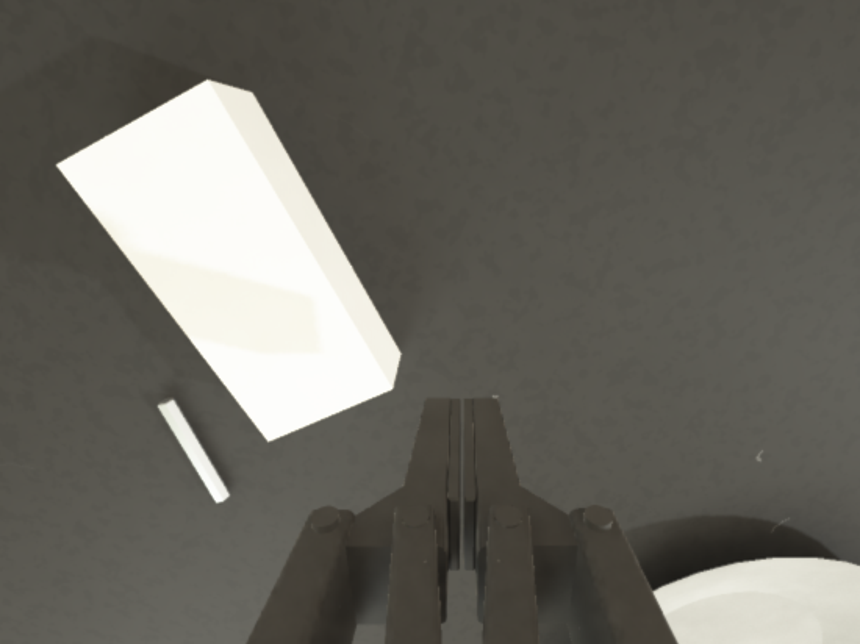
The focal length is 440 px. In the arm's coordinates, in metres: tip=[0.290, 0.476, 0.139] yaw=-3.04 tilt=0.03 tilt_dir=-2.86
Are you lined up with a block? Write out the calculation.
Block: pixel (240, 255)
Where the gripper would land: (457, 336)
Error right in the image ≈ -0.066 m
Error up in the image ≈ 0.039 m
Image right, in the arm's axes = (cos(yaw), sin(yaw)) = (cos(-3.04), sin(-3.04)) = (-0.995, -0.101)
Image up, in the arm's axes = (-sin(yaw), cos(yaw)) = (0.101, -0.995)
Move = error right × image right + error up × image up = -0.066 × (-0.995, -0.101) + 0.039 × (0.101, -0.995) = (0.070, -0.032) m
Goal = tip + move = (0.290, 0.476) + (0.070, -0.032) = (0.360, 0.444) m
Length of the move = √(0.070² + (-0.032)²) = 0.077 m
Lined up (within 0.02 m)? 0.077 ≥ 0.02, so no
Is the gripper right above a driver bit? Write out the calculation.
Driver bit: pixel (193, 449)
Where the gripper would land: (457, 336)
Error right in the image ≈ -0.113 m
Error up in the image ≈ -0.049 m
Image right, in the arm's axes = (cos(yaw), sin(yaw)) = (cos(-3.04), sin(-3.04)) = (-0.995, -0.101)
Image up, in the arm's axes = (-sin(yaw), cos(yaw)) = (0.101, -0.995)
Move = error right × image right + error up × image up = -0.113 × (-0.995, -0.101) + (-0.049) × (0.101, -0.995) = (0.107, 0.060) m
Goal = tip + move = (0.290, 0.476) + (0.107, 0.060) = (0.397, 0.536) m
Length of the move = √(0.107² + 0.060²) = 0.123 m
Lined up (within 0.02 m)? 0.123 ≥ 0.02, so no
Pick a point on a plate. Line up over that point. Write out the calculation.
Plate: pixel (791, 635)
Where the gripper would land: (457, 336)
Error right in the image ≈ 0.187 m
Error up in the image ≈ -0.182 m
Image right, in the arm's axes = (cos(yaw), sin(yaw)) = (cos(-3.04), sin(-3.04)) = (-0.995, -0.101)
Image up, in the arm's axes = (-sin(yaw), cos(yaw)) = (0.101, -0.995)
Move = error right × image right + error up × image up = 0.187 × (-0.995, -0.101) + (-0.182) × (0.101, -0.995) = (-0.204, 0.162) m
Goal = tip + move = (0.290, 0.476) + (-0.204, 0.162) = (0.086, 0.638) m
Length of the move = √((-0.204)² + 0.162²) = 0.260 m
Lined up before moving (within 0.02 m)? 0.260 ≥ 0.02, so no
